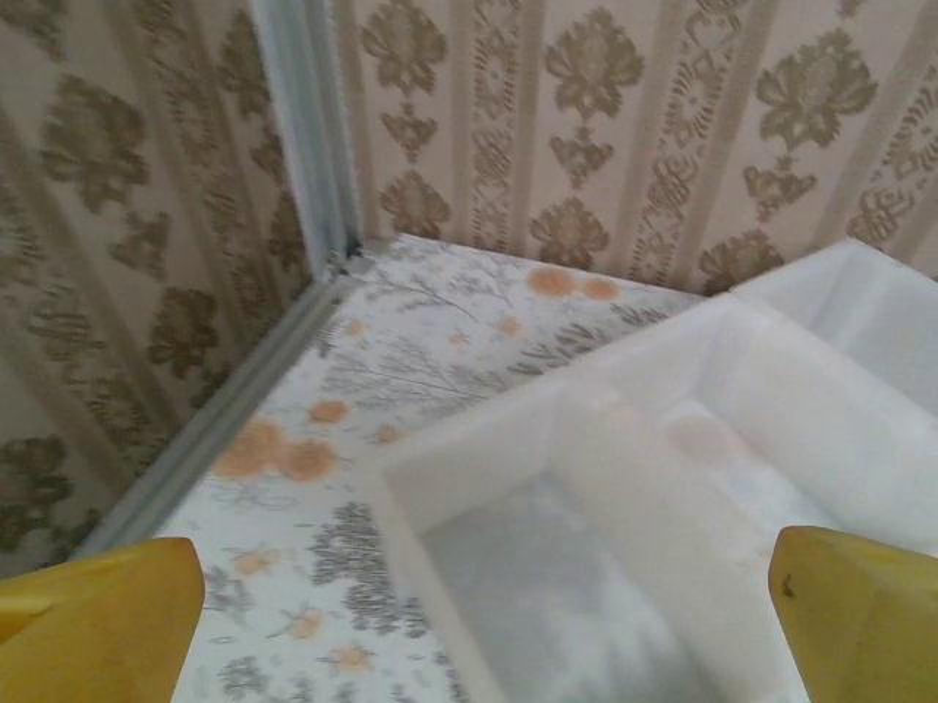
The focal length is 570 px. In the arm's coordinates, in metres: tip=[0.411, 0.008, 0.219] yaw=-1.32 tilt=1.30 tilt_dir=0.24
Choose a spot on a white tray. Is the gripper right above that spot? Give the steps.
White tray: pixel (586, 425)
Going straight down, the gripper lands: below the picture
Offset right in the picture ≈ 0.057 m
Offset up in the picture ≈ 0.141 m
Picture right, in the arm's axes = (cos(yaw), sin(yaw)) = (cos(-1.32), sin(-1.32)) = (0.248, -0.969)
Picture up, in the arm's axes = (-sin(yaw), cos(yaw)) = (0.969, 0.248)
Move = offset right × picture right + offset up × picture up = 0.057 × (0.248, -0.969) + 0.141 × (0.969, 0.248) = (0.151, -0.020) m
Target = tip + move = (0.411, 0.008) + (0.151, -0.020) = (0.562, -0.012) m
Length of the move = √(0.151² + (-0.020)²) = 0.152 m
Lined up (within 0.02 m)? 0.152 ≥ 0.02, so no
